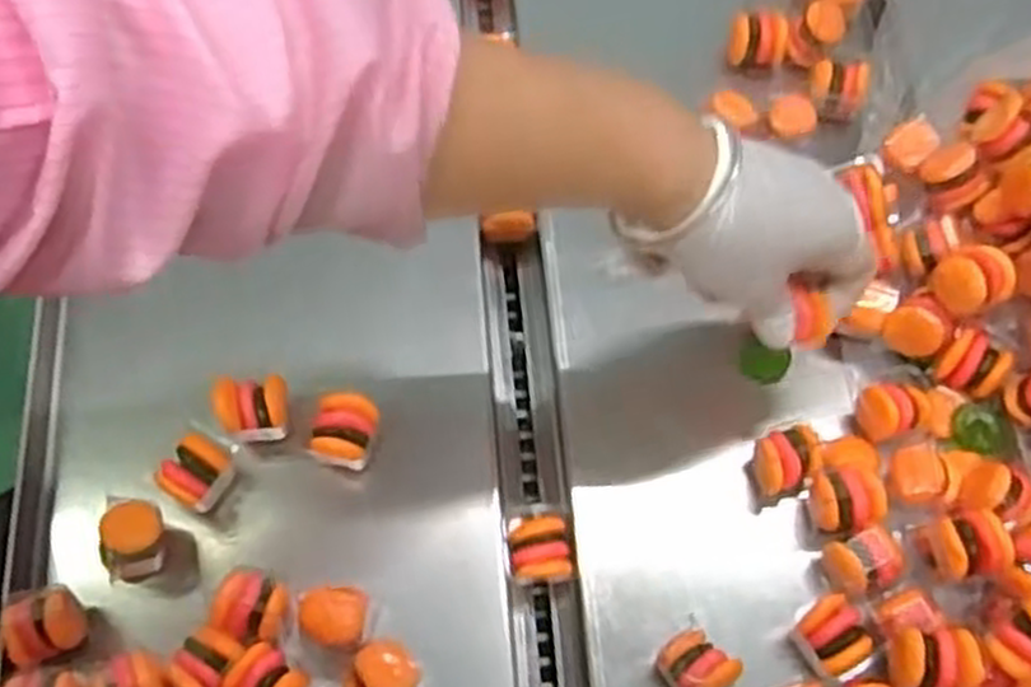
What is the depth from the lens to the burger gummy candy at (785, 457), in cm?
51.2
